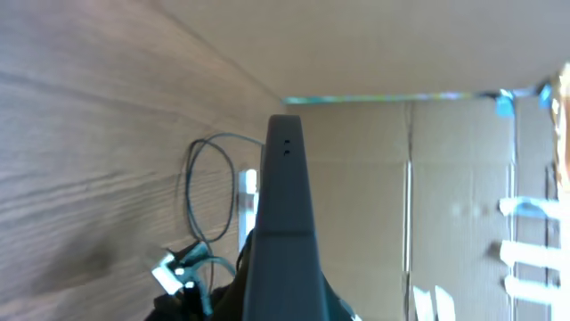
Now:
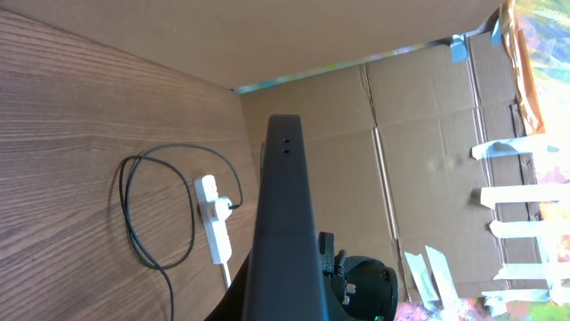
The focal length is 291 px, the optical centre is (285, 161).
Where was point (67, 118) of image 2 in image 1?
[165, 93]
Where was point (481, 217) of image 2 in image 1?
[497, 271]
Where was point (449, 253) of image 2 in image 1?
[458, 300]
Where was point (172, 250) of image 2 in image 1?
[212, 227]
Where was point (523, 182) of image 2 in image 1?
[546, 245]
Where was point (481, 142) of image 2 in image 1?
[510, 196]
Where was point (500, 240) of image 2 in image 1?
[513, 299]
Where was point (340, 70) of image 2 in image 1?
[386, 102]
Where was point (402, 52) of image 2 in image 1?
[449, 97]
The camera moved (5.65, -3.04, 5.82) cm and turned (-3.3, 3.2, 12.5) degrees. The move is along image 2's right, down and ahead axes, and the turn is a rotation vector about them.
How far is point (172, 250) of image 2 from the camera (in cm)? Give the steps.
Match in image 1: (212, 227)
Lens distortion: small
Without the rotation = (212, 227) rotated by (3.3, -3.2, -12.5) degrees = (210, 226)
Shift in x = 210 - 172 = 38 px
Pixels from centre = 210 - 285 = -75 px
Depth = (focal length * move right - pixels from centre * move ahead) / shift = (291 * 5.65 - (-75) * 5.82) / 38 = (1644.15 - (-436.5)) / 38 = 2080.65 / 38 = 54.8 cm
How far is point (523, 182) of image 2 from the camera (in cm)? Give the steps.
Match in image 1: (546, 245)
Lens distortion: small
Without the rotation = (546, 245) rotated by (3.3, -3.2, -12.5) degrees = (525, 171)
Shift in y = 171 - 182 = -11 px
Pixels from centre = 171 - 161 = 10 px
Depth = (focal length * move down - pixels from centre * move ahead) / shift = (291 * (-3.04) - 10 * 5.82) / (-11) = (-884.64 - 58.2) / (-11) = -942.84 / (-11) = 85.7 cm
